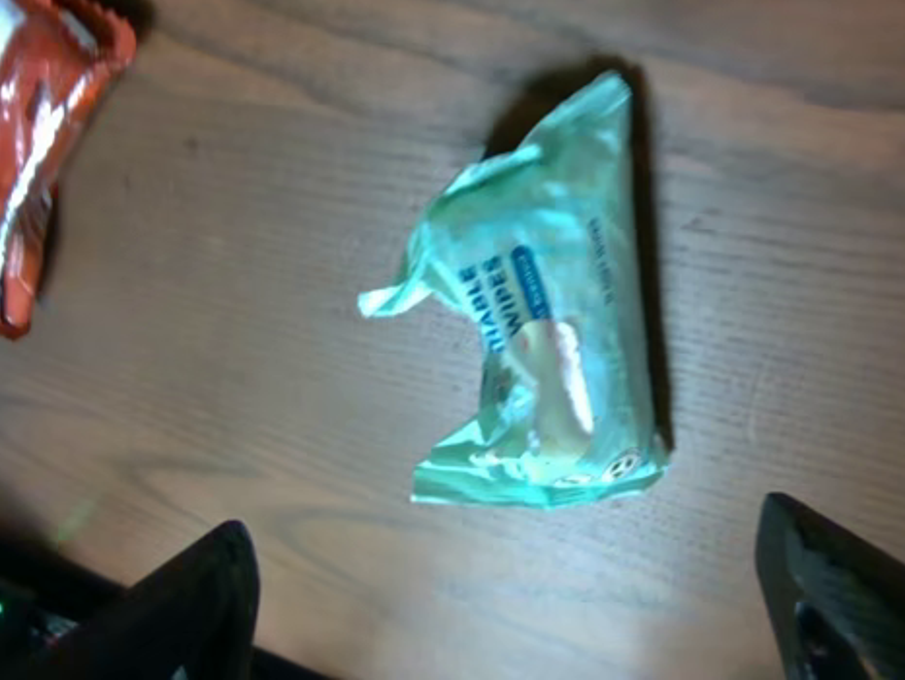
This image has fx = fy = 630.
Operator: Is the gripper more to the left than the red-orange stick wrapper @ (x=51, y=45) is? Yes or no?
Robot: no
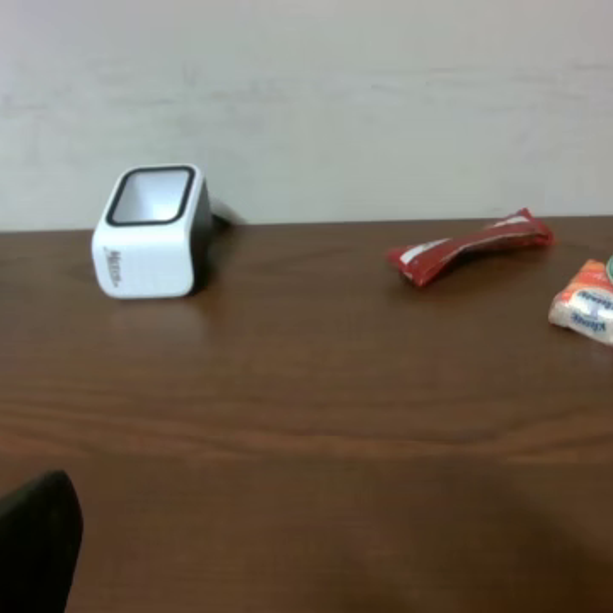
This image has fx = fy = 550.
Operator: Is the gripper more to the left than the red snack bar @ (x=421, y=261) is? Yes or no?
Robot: yes
